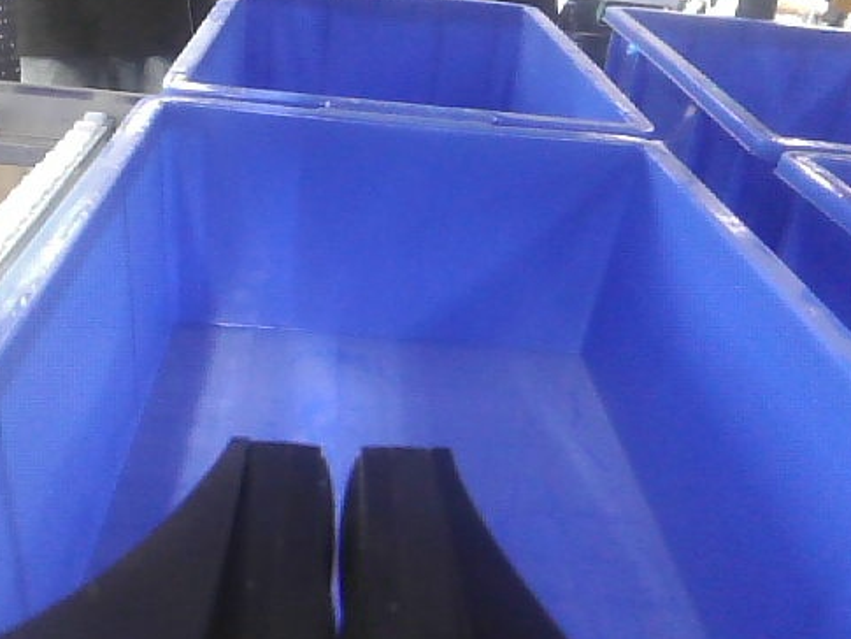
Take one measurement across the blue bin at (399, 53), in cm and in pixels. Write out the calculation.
True span ≈ 34.4 cm
Edges: (196, 34), (605, 73)
Span in the image = √((605 − 196)² + (73 − 34)²) = 411 px
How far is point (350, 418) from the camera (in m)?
0.553
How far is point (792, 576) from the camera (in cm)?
36.4
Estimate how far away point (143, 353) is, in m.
0.529
